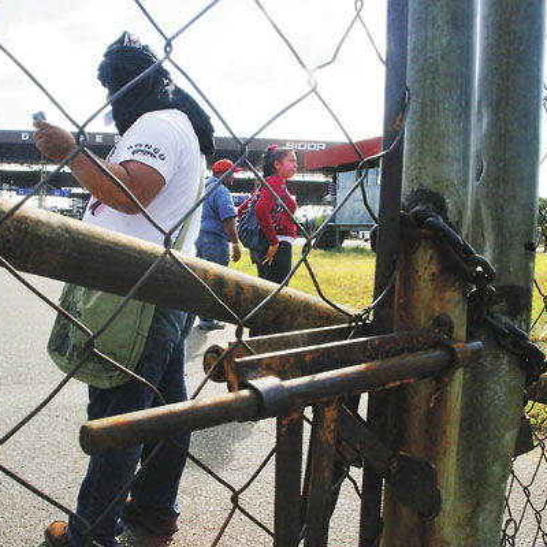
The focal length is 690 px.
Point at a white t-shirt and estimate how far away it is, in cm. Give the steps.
Position in the image: (177, 172)
Edges: (145, 239), (172, 110)
Span in the image = √((172 − 145)² + (239 − 110)²) = 132 px
Actual span ≈ 35.5 cm
Depth = focal length × actual span ÷ span in the image = 690 × 35.5 ÷ 132 = 185.6 cm
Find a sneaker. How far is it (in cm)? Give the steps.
Position in the image: (151, 520)
Edges: (122, 510), (178, 528)
Span in the image = √((178 − 122)² + (528 − 510)²) = 59 px
Actual span ≈ 18.7 cm
Depth = focal length × actual span ÷ span in the image = 690 × 18.7 ÷ 59 = 218.7 cm
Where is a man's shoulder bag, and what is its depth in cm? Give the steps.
Position in the image: (111, 338)
Edges: (67, 371), (201, 185)
Span in the image = √((201 − 67)² + (371 − 185)²) = 229 px
Actual span ≈ 59.4 cm
Depth = focal length × actual span ÷ span in the image = 690 × 59.4 ÷ 229 = 179.0 cm
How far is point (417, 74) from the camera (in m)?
1.10
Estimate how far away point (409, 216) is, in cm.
110.9
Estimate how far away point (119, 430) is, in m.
0.85
